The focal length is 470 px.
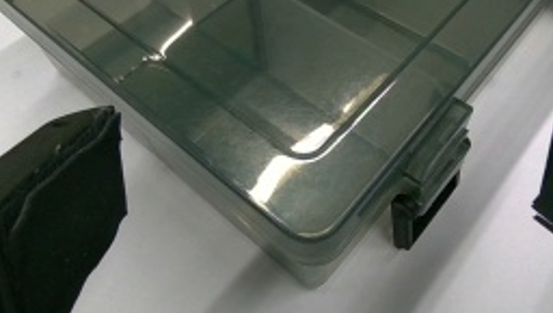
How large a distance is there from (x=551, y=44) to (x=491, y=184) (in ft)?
0.22

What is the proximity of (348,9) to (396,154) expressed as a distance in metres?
0.10

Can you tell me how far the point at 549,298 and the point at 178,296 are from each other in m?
0.10

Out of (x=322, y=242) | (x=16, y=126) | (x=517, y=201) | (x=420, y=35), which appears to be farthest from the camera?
(x=16, y=126)

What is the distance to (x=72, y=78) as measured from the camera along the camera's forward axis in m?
0.17

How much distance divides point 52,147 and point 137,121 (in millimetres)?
42

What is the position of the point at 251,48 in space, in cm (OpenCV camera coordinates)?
(-0.6, -2.8, 11.9)

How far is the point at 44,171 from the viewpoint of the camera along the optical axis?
0.07 metres

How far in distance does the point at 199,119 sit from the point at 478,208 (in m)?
0.09

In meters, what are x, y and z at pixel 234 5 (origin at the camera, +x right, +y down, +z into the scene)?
(-0.012, -0.042, 0.129)

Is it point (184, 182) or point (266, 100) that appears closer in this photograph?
point (266, 100)

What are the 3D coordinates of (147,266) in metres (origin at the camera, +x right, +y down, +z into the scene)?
(-0.036, 0.031, 0.136)

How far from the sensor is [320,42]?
118 mm

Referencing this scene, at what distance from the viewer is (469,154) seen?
14.6cm

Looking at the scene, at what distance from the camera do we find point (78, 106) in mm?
169

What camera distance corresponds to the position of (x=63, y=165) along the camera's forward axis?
0.08 metres

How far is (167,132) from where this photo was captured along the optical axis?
10.8cm

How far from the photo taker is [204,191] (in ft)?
0.45

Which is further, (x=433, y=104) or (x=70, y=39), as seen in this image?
(x=70, y=39)

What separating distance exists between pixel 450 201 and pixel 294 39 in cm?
6.7

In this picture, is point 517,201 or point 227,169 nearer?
point 227,169

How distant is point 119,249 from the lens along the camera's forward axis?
0.458 ft

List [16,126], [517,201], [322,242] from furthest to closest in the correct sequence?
[16,126] → [517,201] → [322,242]
